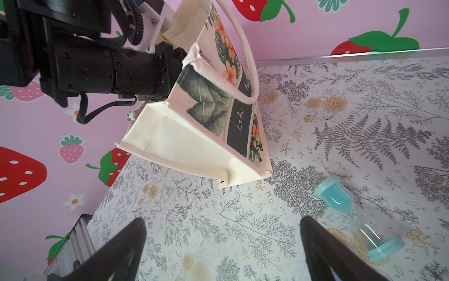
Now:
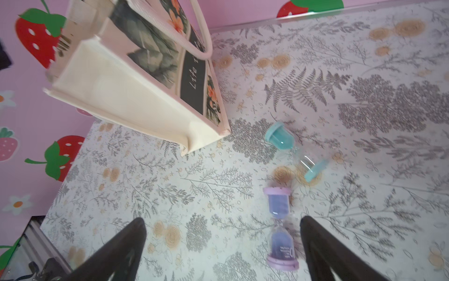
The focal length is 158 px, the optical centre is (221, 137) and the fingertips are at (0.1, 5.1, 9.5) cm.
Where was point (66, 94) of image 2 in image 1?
[130, 144]
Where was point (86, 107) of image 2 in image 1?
[143, 155]
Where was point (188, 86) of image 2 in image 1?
[235, 130]
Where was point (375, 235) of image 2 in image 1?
out of view
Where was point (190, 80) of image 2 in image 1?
[237, 123]
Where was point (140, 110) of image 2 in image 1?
[188, 151]
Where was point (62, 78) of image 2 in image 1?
[129, 133]
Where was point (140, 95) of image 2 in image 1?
[191, 140]
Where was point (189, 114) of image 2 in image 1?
[234, 157]
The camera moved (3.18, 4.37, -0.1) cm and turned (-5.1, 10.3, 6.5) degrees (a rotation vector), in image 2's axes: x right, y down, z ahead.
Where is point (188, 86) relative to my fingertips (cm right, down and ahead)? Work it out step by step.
In image 1: (235, 130)
Lens distortion: small, but non-square pixels can throw off triangulation
Depth by eye ≈ 27.7 cm
Right of the camera ≈ -5.8 cm
Down from the camera ≈ -8.3 cm
From the fingertips = (right, down, depth) - fingertips = (-5.8, -8.3, 27.7) - (0.1, 5.1, 9.5) = (-5.9, -13.4, 18.2) cm
Between the fingers? no
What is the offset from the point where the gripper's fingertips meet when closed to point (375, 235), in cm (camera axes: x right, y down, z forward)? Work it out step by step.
In image 1: out of view, so can't triangulate
Depth by eye ≈ 21.4 cm
Right of the camera ≈ 21.0 cm
Down from the camera ≈ 12.4 cm
From the fingertips = (right, down, depth) - fingertips = (21.0, 12.4, 21.4) - (0.1, 5.1, 9.5) = (20.9, 7.3, 11.9) cm
Between the fingers? no
